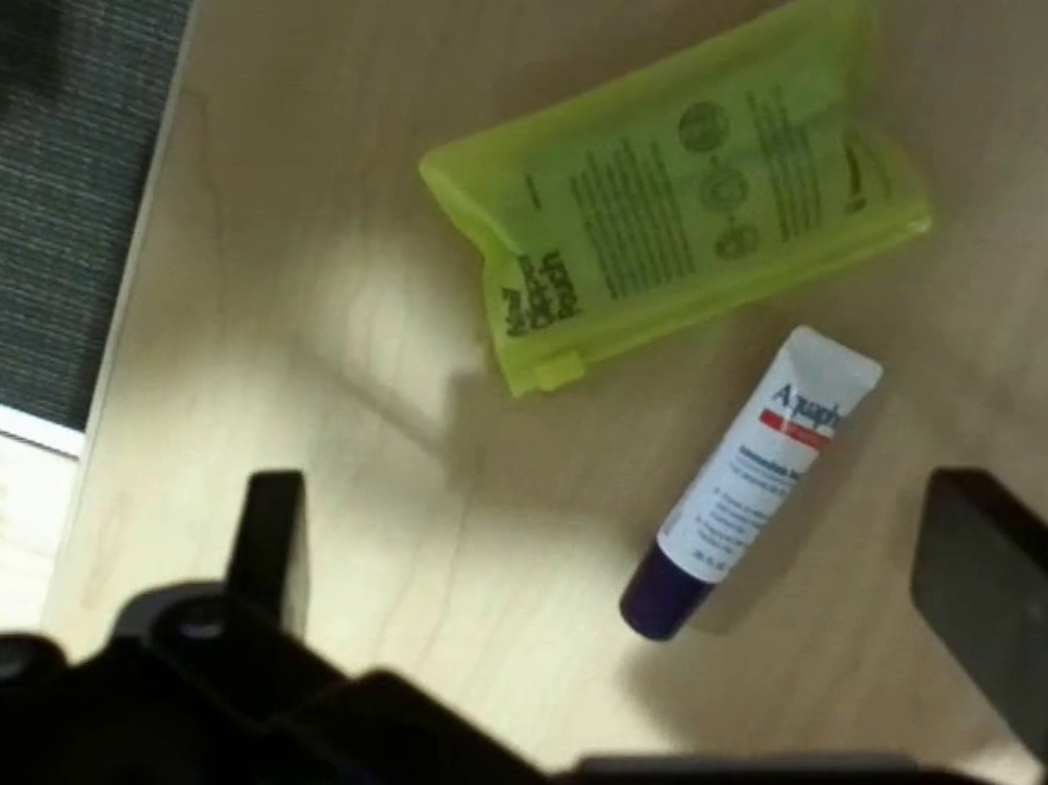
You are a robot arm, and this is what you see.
Based on this photo, what's the distance between the dark purple cap located at (666, 596) and the yellow pouch located at (672, 185), in centimeters?
10.1
Estimate how far from the lens the dark purple cap is. Report lengths in centimeters.
27.4
Quick question, how long is the yellow pouch, in centimeters?
8.3
